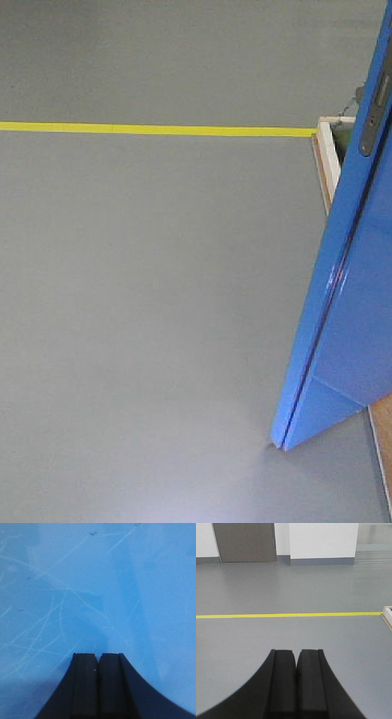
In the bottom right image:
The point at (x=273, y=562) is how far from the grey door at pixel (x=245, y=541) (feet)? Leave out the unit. 1.7
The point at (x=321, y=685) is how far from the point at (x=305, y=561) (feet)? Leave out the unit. 9.9
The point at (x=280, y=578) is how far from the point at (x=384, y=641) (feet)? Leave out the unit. 5.2
